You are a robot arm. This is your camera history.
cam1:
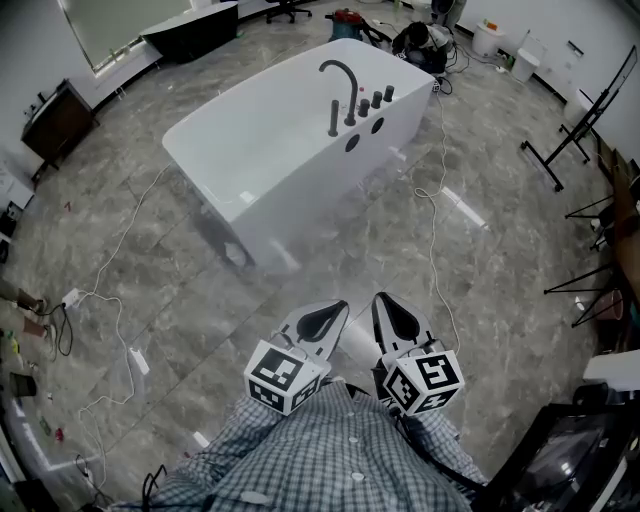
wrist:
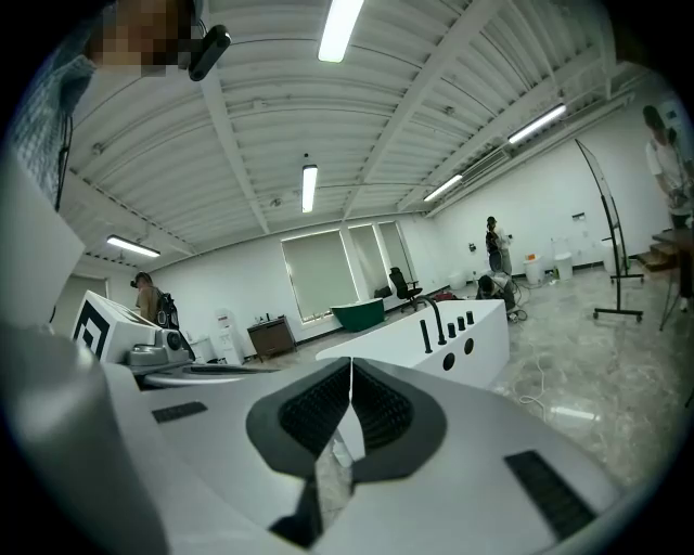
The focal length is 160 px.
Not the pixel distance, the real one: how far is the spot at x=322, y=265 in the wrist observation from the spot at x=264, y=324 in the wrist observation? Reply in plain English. 2.0 m or so.
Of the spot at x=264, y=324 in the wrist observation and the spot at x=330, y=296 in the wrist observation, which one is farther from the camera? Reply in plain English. The spot at x=330, y=296 in the wrist observation is the farther one.
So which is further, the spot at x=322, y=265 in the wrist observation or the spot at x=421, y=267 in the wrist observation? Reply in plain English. I think the spot at x=421, y=267 in the wrist observation.
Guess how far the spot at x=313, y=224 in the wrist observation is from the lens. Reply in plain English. I'd say 3.9 m.
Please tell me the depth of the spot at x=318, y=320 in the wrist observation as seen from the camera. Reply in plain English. 3.9 m or so.
